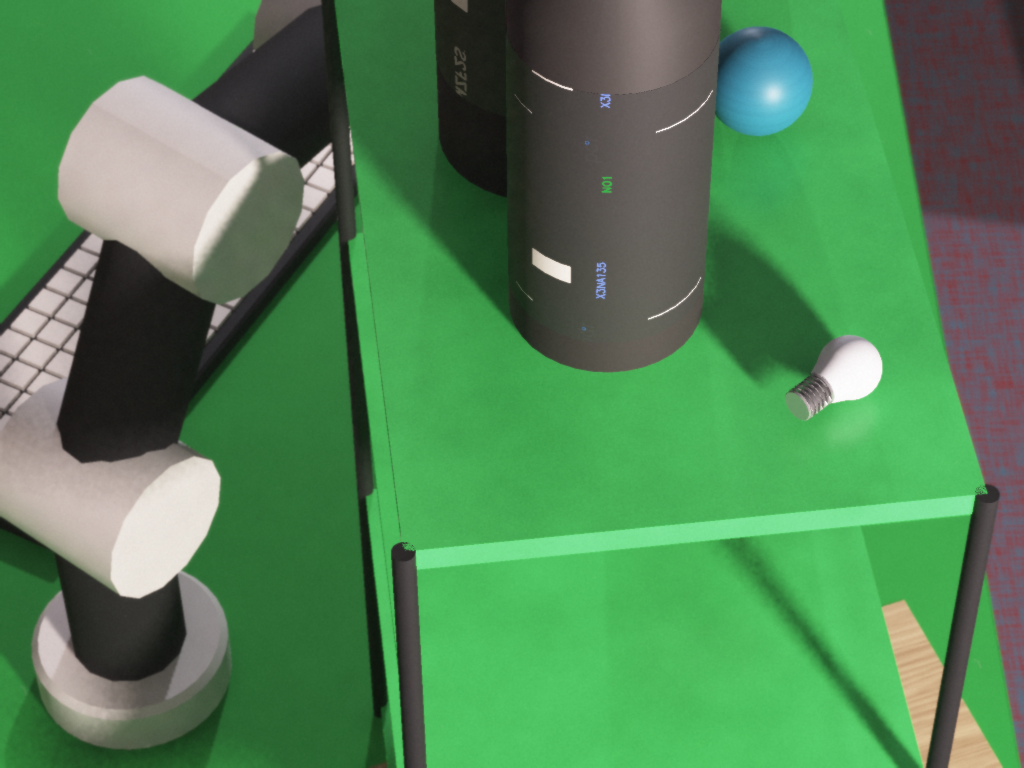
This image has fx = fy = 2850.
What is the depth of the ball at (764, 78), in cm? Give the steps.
Actual size ≈ 3.9 cm
Endpoints: (761, 135), (768, 27)
Size in the image = √((768 − 761)² + (135 − 27)²) = 108 px
Distance from the camera = focal length × actual size / size in the image = 2850 × 3.9 / 108 = 102.9 cm
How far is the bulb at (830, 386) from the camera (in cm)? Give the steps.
Actual size ≈ 3.5 cm
Endpoints: (798, 418), (872, 345)
Size in the image = √((872 − 798)² + (418 − 345)²) = 104 px
Distance from the camera = focal length × actual size / size in the image = 2850 × 3.5 / 104 = 95.9 cm
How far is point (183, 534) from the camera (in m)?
1.445
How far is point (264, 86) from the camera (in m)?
1.410
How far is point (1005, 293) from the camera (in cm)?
283.3
